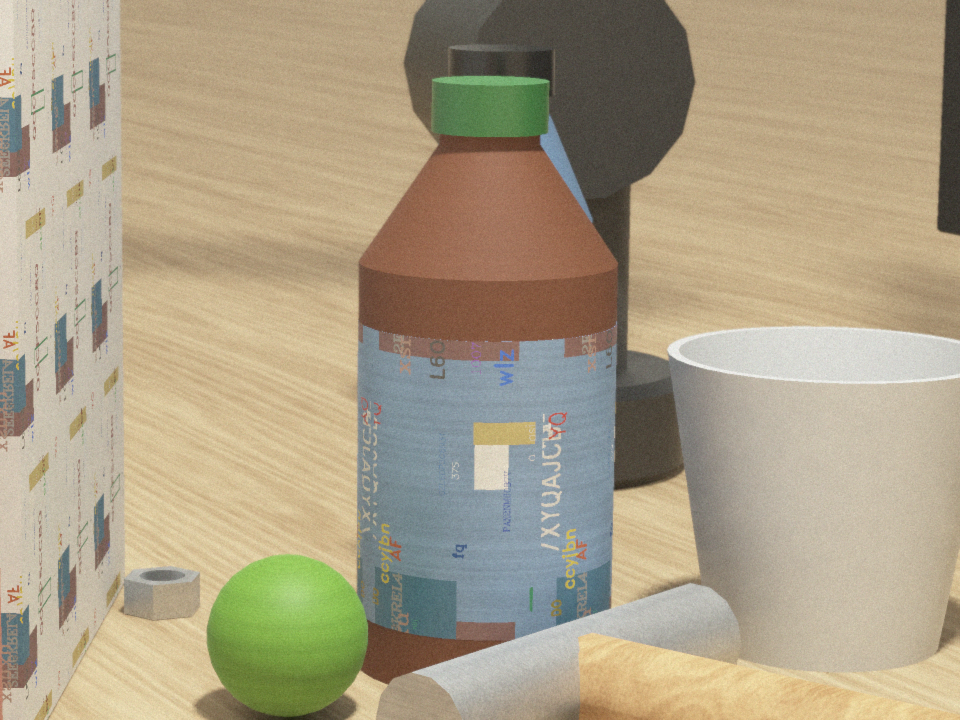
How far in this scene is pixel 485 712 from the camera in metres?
0.663

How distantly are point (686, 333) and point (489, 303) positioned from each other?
1.912ft

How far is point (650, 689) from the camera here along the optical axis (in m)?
0.677

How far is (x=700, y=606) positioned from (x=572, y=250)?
0.095 meters

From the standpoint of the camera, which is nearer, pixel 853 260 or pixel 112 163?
pixel 112 163

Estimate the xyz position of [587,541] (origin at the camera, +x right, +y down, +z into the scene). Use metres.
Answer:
(0.027, 0.046, 0.743)

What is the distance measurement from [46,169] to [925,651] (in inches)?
10.47

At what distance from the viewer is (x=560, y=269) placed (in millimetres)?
725

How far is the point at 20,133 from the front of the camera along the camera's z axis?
2.171 feet

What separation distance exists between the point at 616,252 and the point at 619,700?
1.071 ft

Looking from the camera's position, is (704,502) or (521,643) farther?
(704,502)

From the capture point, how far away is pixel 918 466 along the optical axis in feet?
2.457

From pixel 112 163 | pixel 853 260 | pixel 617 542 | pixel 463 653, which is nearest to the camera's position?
pixel 463 653

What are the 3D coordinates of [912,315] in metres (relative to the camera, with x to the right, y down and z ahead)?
(0.201, -0.021, 1.353)

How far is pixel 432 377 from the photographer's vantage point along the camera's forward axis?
726 millimetres

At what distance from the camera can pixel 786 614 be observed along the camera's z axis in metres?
0.761

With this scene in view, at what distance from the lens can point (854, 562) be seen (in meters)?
0.753
